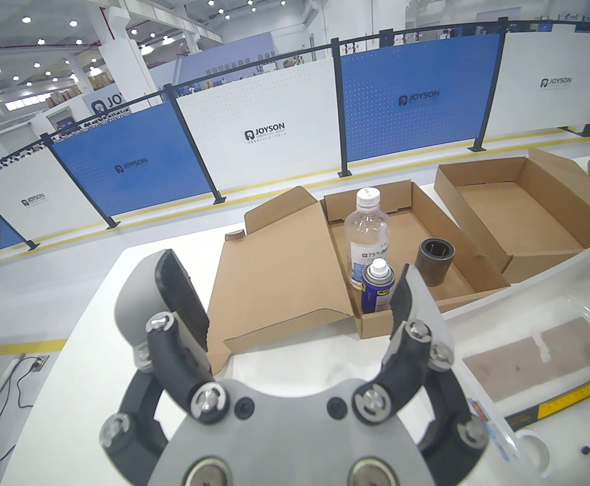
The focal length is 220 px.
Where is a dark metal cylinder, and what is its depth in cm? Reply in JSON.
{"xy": [435, 261], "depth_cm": 33.4}
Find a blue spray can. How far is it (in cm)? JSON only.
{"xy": [376, 287], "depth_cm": 29.8}
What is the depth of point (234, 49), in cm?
197.7
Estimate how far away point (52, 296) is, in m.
1.803
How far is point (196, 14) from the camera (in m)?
2.007
